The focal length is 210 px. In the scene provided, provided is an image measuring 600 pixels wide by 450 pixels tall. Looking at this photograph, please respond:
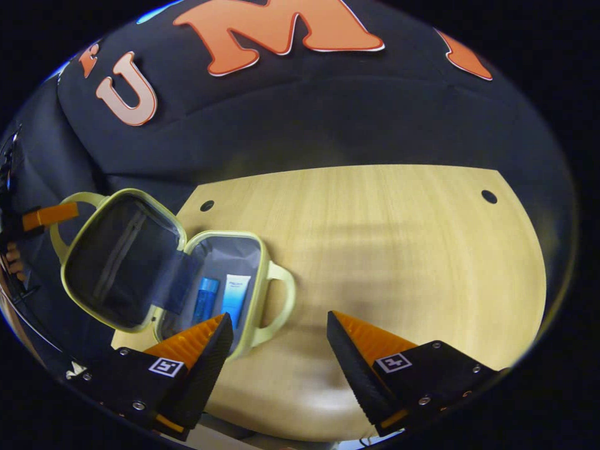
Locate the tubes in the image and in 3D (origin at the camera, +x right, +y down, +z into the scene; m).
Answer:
[234,299], at (-0.122, 0.162, 0.345)

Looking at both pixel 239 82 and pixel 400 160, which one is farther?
pixel 400 160

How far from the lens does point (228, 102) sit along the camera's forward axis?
1.156 feet

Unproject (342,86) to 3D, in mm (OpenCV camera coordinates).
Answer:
(97, -309, 300)

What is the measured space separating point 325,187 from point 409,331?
1.400 feet

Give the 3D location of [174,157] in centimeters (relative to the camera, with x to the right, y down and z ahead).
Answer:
(-39.6, -25.6, 51.8)

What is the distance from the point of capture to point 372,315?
11.39 inches

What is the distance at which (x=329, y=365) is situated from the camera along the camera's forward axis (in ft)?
0.807

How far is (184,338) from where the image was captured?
91mm

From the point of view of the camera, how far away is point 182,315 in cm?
33.0

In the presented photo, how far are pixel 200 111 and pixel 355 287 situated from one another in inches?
21.79

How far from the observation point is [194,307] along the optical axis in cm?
33.4

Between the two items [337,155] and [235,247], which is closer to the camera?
[235,247]

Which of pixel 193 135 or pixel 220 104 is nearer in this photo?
pixel 220 104

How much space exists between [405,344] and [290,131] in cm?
48.7

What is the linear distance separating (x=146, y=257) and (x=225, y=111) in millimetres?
416

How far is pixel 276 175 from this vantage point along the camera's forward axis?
617mm

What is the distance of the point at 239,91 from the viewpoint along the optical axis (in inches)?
12.79
